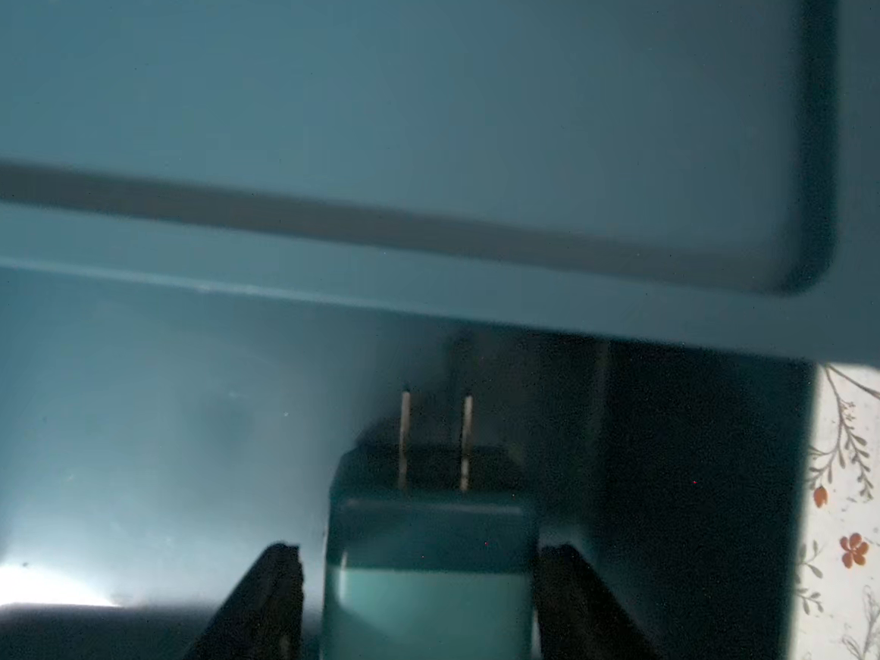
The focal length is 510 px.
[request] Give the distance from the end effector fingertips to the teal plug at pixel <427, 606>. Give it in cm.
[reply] 0.8 cm away.
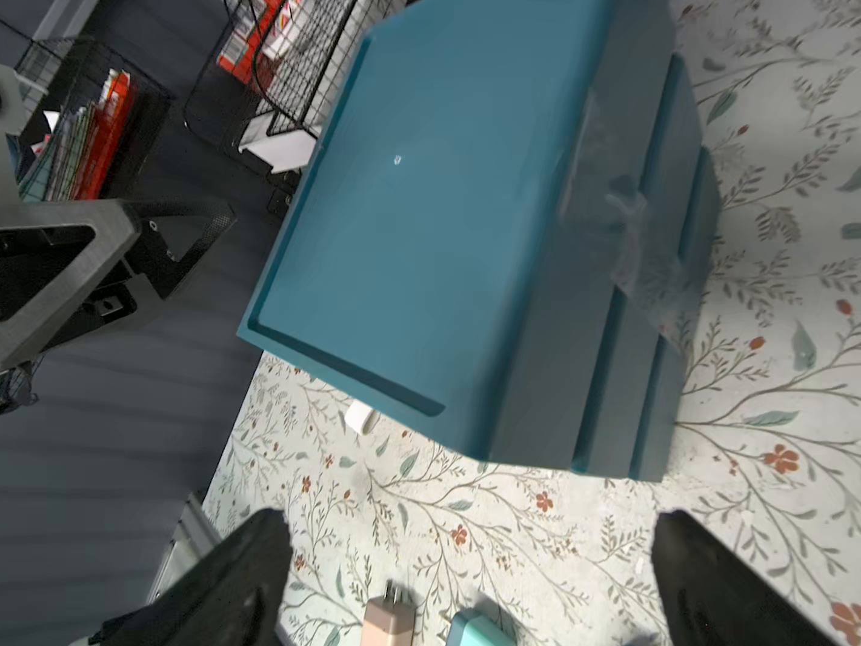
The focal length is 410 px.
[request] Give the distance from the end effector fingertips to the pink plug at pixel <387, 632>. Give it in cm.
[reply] 32.7 cm away.
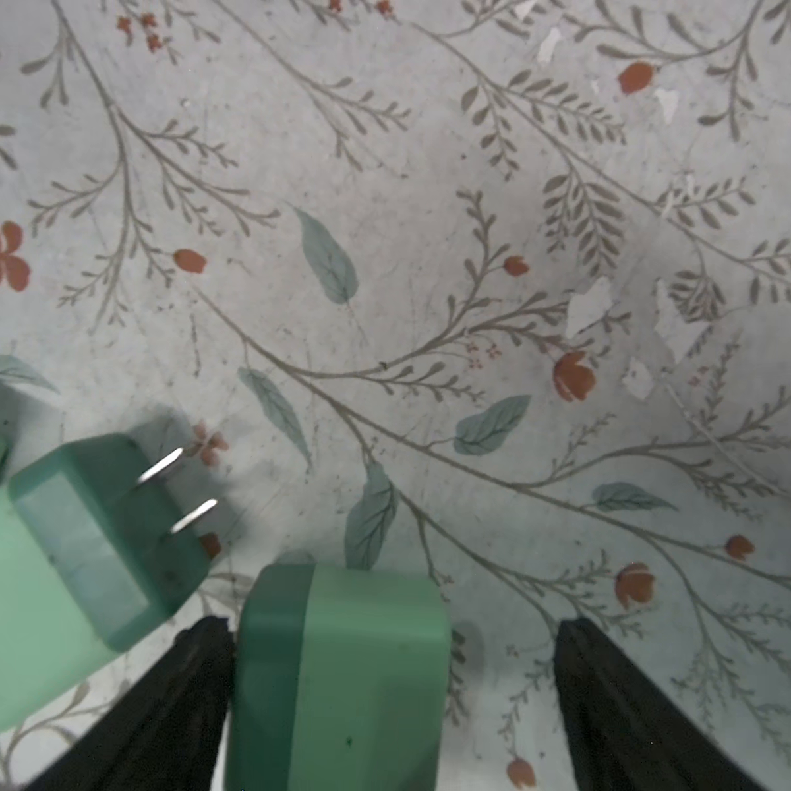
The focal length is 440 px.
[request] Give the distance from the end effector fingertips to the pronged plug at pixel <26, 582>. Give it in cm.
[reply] 7.7 cm away.
